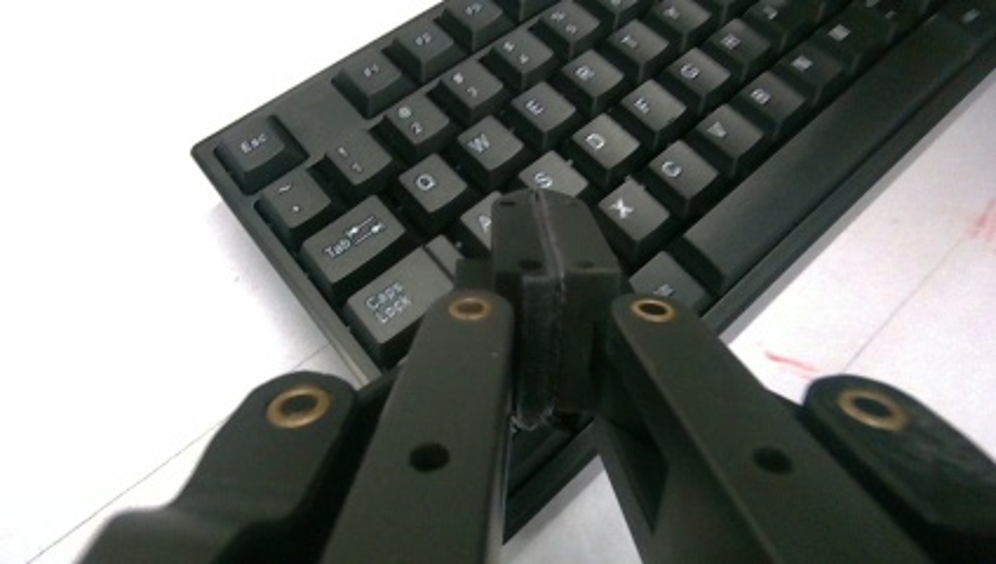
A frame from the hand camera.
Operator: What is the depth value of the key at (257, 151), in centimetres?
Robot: I'd say 13.1 cm.
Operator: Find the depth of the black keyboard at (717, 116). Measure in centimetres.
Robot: Roughly 13.7 cm from the viewpoint.
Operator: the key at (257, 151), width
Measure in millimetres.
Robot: It's about 18 mm across.
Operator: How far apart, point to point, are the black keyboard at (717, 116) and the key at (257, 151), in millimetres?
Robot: It's about 122 mm.
